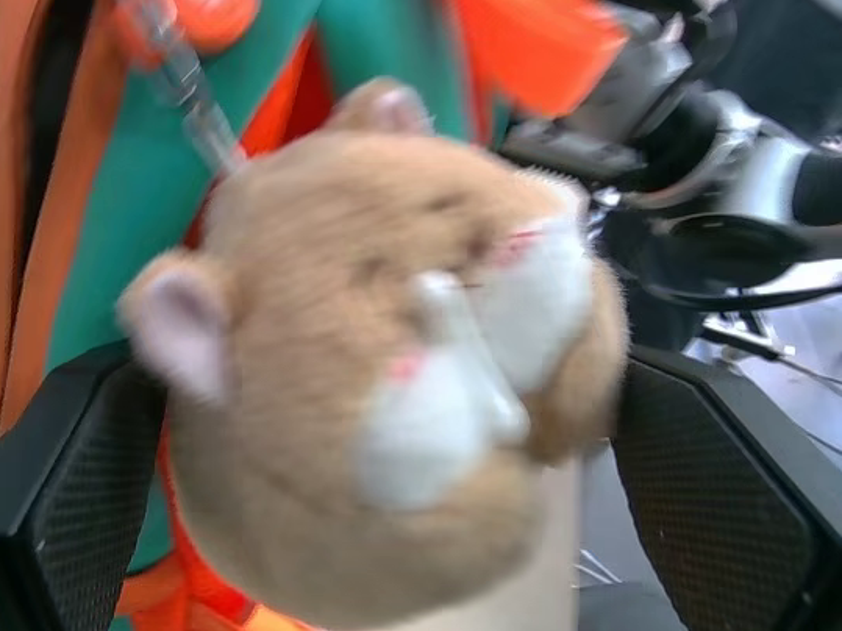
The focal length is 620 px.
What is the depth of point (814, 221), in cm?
28.0
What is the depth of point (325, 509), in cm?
7.4
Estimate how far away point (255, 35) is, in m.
0.09
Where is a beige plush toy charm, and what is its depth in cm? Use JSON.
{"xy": [389, 360], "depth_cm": 7.4}
